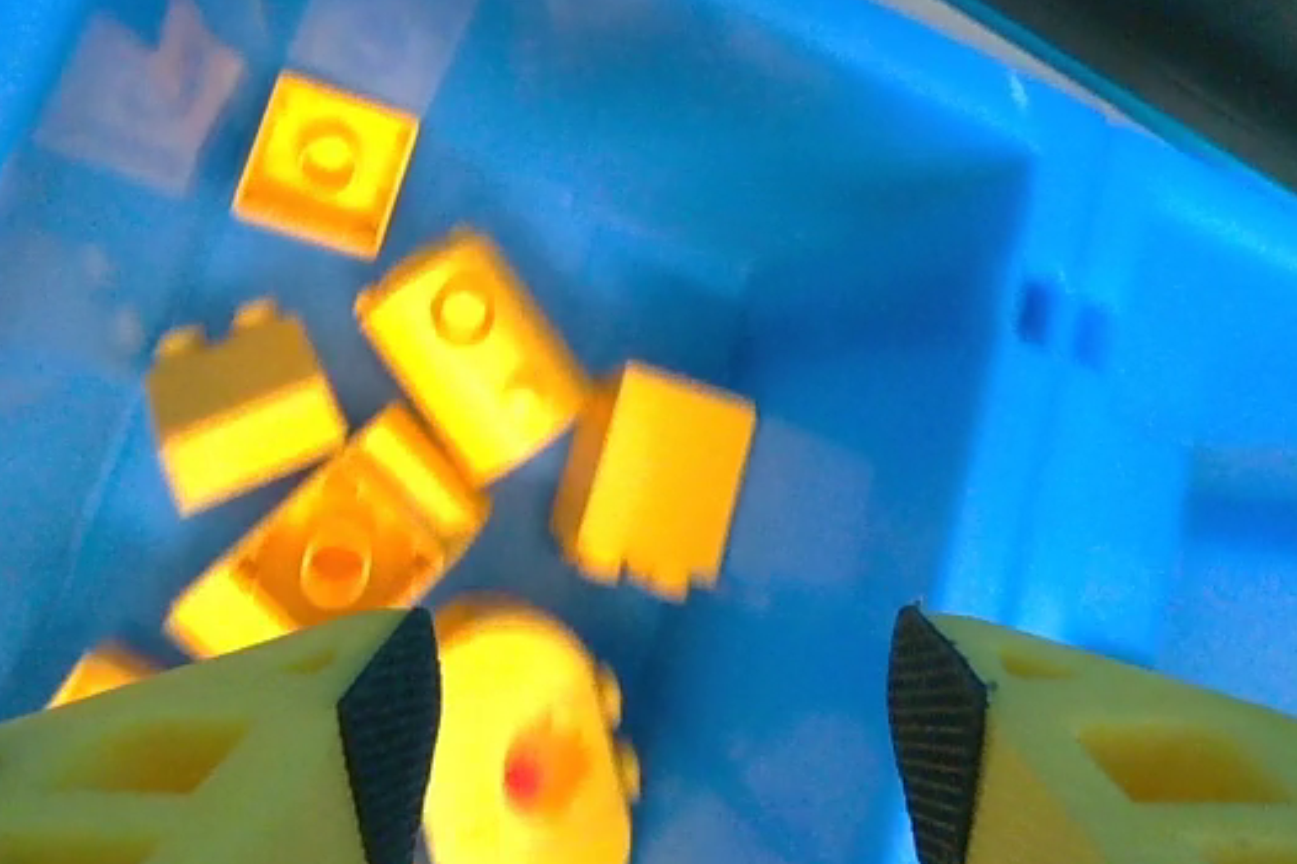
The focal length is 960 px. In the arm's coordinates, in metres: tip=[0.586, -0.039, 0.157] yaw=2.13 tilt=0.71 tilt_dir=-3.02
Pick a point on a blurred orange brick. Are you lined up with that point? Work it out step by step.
Blurred orange brick: at (508, 764)
Where the gripper would land if lowered vertically: (466, 548)
Gap right in the picture ~ 0.005 m
Gap up in the picture ~ -0.040 m
Picture right, in the arm's axes = (cos(yaw), sin(yaw)) = (cos(2.13), sin(2.13)) = (-0.531, 0.848)
Picture up, in the arm's axes = (-sin(yaw), cos(yaw)) = (-0.848, -0.531)
Move = gap right * picture right + gap up * picture up = 0.005 * (-0.531, 0.848) + (-0.040) * (-0.848, -0.531) = (0.031, 0.025) m
Goal = tip + move = (0.586, -0.039) + (0.031, 0.025) = (0.617, -0.014) m
Length of the move = sqrt(0.031**2 + 0.025**2) = 0.040 m
Lined up (within 0.02 m)? 0.040 >= 0.02, so no
